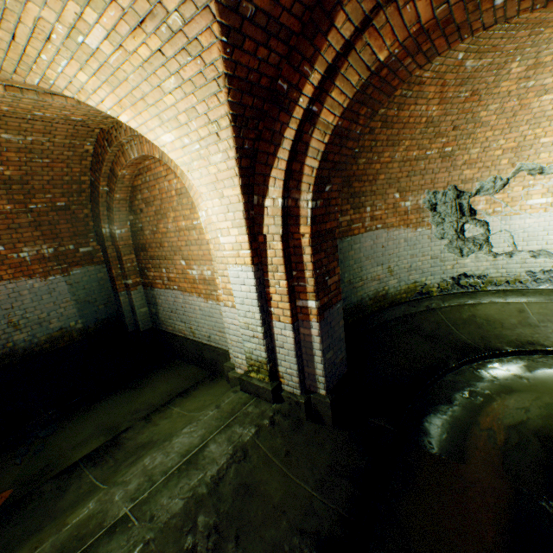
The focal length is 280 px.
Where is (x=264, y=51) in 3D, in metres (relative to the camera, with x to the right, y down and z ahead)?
(-0.10, -1.90, 2.34)

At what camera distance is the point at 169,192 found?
16.5 feet

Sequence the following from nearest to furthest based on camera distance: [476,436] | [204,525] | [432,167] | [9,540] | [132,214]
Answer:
[204,525], [9,540], [476,436], [432,167], [132,214]

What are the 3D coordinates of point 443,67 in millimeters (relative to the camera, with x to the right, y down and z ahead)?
(2344, -2926, 3877)

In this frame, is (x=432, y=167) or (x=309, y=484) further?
(x=432, y=167)

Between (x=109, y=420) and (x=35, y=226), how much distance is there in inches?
160

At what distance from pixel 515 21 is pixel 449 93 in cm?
116

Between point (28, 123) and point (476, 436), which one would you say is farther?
point (28, 123)

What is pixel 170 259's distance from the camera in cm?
559

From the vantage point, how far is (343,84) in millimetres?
2463

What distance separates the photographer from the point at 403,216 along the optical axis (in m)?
5.60

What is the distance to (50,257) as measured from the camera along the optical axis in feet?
19.0

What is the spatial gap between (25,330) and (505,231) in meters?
9.98

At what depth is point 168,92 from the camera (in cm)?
260

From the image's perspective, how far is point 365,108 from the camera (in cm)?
275

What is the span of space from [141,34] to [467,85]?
4.68 metres

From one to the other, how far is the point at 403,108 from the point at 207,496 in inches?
222

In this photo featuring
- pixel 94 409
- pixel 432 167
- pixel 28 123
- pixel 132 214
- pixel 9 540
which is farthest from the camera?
pixel 132 214

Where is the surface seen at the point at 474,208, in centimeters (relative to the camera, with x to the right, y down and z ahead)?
(408, -140, 569)

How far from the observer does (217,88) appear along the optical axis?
2369 mm

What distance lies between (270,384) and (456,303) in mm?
4790

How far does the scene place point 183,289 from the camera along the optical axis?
18.3 feet
